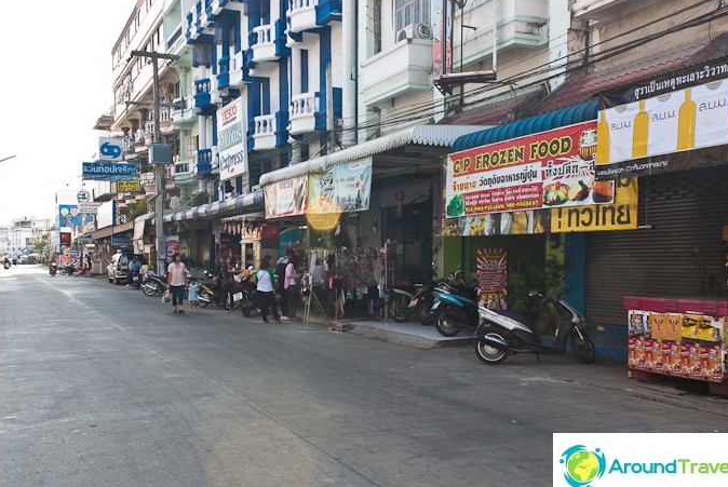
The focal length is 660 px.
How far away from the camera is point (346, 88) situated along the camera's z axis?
68.6ft

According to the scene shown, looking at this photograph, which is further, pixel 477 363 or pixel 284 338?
pixel 284 338

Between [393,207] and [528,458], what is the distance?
46.5 feet

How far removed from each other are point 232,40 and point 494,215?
23.5 m

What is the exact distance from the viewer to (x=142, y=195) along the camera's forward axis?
55.1 m

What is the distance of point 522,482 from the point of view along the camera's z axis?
16.2 ft

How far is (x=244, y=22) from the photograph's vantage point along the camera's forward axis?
97.7 ft

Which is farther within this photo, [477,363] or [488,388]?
[477,363]

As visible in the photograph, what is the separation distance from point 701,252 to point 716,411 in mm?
2969

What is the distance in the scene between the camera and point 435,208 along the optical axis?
16.5 m

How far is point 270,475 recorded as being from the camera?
503cm

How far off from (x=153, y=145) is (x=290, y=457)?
26.9m

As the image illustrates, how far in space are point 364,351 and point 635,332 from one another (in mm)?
5012

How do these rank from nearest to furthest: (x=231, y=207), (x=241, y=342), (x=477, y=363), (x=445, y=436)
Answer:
(x=445, y=436)
(x=477, y=363)
(x=241, y=342)
(x=231, y=207)

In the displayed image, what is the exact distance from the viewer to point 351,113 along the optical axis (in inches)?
825

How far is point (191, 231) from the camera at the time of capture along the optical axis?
4057cm

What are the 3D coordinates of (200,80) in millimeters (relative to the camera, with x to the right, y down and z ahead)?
(-8323, -8297, 33633)

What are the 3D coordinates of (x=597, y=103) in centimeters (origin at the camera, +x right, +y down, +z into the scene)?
(343, -206, 964)

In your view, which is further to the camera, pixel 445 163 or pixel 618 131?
pixel 445 163

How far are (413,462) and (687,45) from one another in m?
8.20

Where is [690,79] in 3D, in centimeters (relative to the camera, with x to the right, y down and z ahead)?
(394, -198, 791)

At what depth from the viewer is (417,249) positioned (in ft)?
60.4

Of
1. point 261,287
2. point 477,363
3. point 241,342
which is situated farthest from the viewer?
point 261,287
